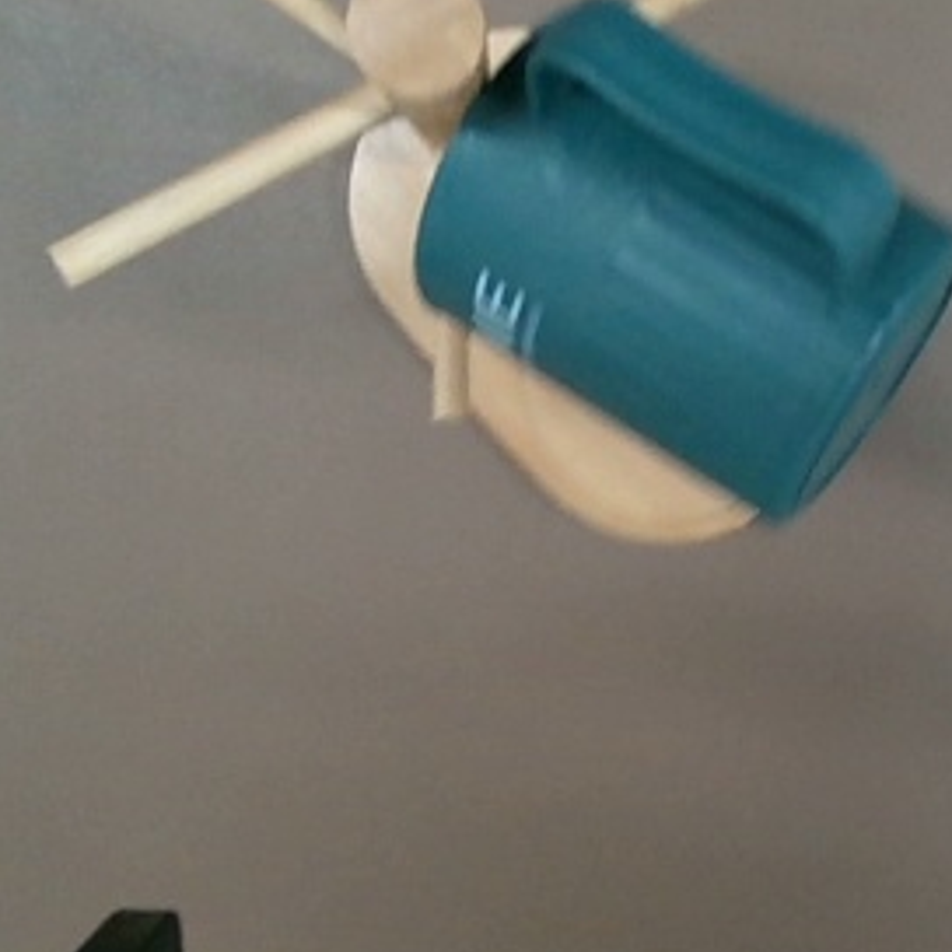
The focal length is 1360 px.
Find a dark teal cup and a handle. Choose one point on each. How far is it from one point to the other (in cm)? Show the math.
Dark teal cup: pixel (663, 236), depth: about 26.7 cm
Handle: pixel (684, 103), depth: about 25.4 cm
Gap in the image plane: about 2.3 cm
Depth gap = 26.7 - 25.4 = 1.3 cm
Total distance = sqrt(gap in the image plane^2 + depth gap^2) = sqrt(2.3^2 + 1.3^2) = 2.6 cm
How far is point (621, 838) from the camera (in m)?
0.576
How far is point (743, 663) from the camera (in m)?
0.570
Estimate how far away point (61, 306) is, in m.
0.512
